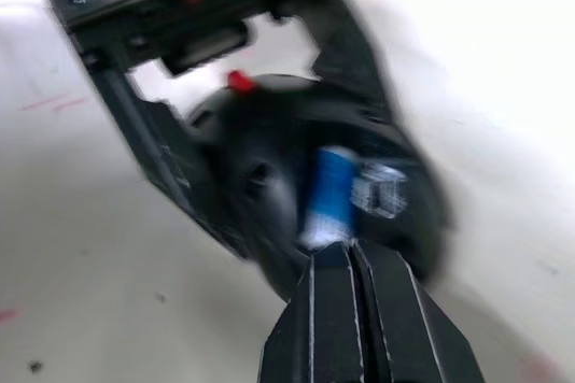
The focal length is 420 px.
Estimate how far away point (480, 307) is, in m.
0.113
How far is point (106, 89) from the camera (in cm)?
11.9
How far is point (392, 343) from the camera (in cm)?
6.2
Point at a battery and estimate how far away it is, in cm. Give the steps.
Location: (327, 226)
Endpoints: (310, 195), (351, 203)
Size in pixels = √((351 - 310)² + (203 - 195)²) = 42 px
Actual size ≈ 1.2 cm
Depth = focal length × actual size / size in pixels = 420 × 1.2 / 42 = 12.0 cm
